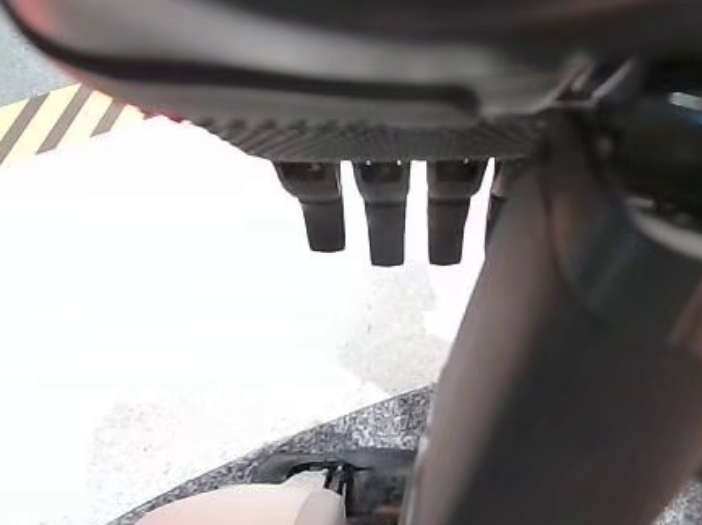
I want the depth gap: how far behind the spot at (597, 300) is the spot at (380, 378)?
A: 48 cm B: 26 cm C: 14 cm
Answer: A: 48 cm
I want the depth gap: how far behind the spot at (456, 26) is the spot at (111, 464)?
A: 22 cm B: 46 cm
Answer: B: 46 cm
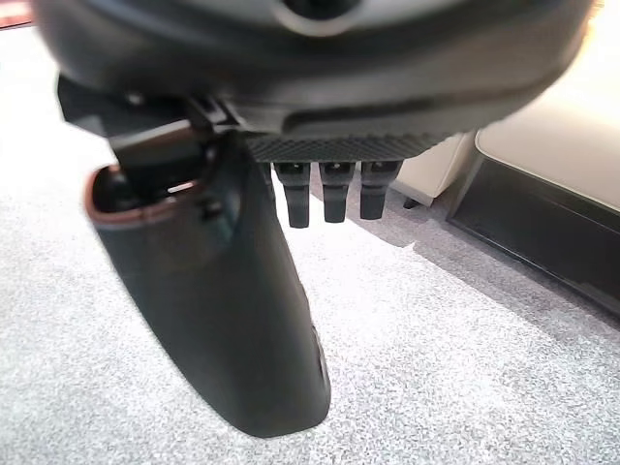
I want the depth gap: how far behind the spot at (208, 325) is the spot at (85, 281)?
A: 51 cm B: 24 cm
Answer: A: 51 cm
I want the depth gap: how far behind the spot at (257, 356) is the spot at (427, 437)?
A: 33 cm B: 75 cm C: 22 cm D: 50 cm
Answer: A: 33 cm
